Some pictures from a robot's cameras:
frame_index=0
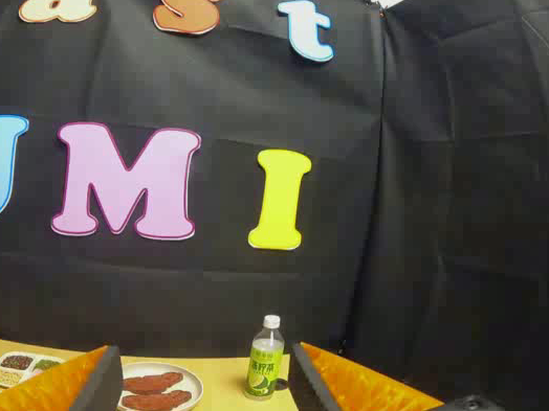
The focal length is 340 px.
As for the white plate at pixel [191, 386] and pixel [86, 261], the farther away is pixel [86, 261].
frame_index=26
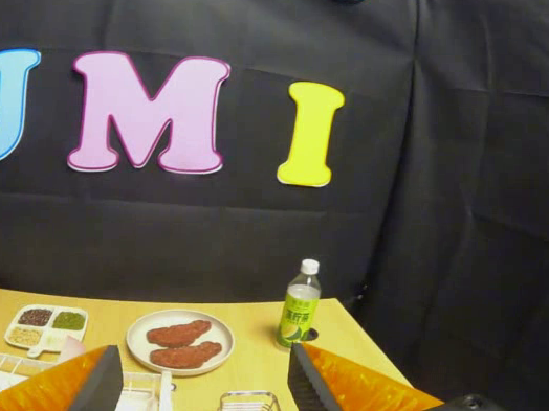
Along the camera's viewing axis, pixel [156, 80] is 652 millimeters out.
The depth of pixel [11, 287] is 625 millimeters.
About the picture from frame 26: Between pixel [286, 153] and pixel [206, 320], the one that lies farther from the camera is pixel [286, 153].
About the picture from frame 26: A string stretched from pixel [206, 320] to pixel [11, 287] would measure 498 millimeters.
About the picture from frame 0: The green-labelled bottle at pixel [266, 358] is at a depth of 547 millimeters.
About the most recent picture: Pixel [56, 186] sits 622 millimeters from the camera.
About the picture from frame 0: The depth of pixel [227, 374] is 659 millimeters.
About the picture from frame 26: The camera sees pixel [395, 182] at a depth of 1006 millimeters.
